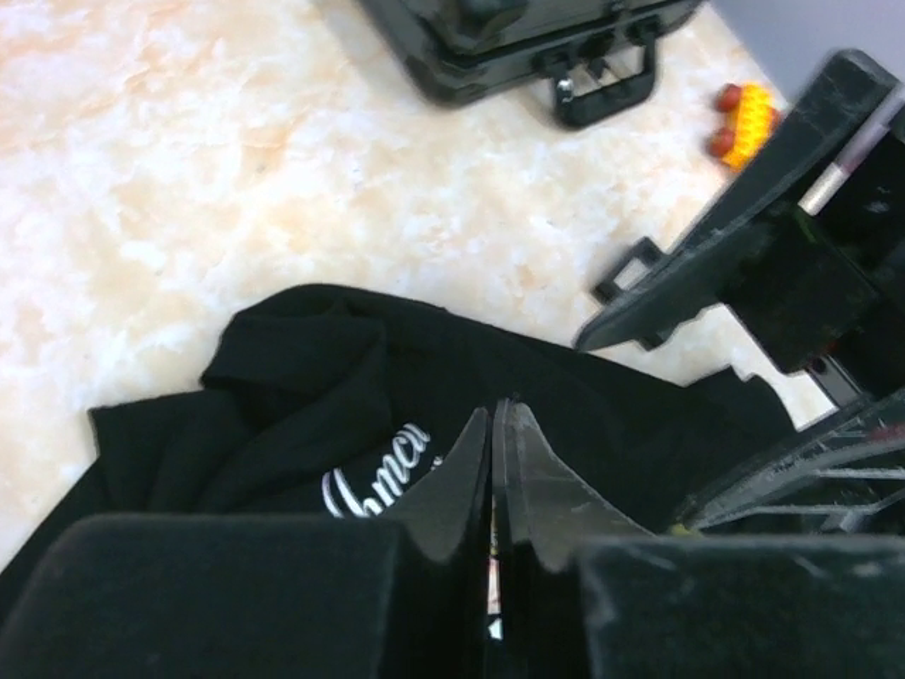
Q: With respect to the gripper, is the garment at column 348, row 378 located on the left or on the right?
a. left b. right
A: a
Q: Along the direction of approach, how far does the garment at column 348, row 378 lie ahead of the tips?
a. 117 millimetres b. 76 millimetres
A: a
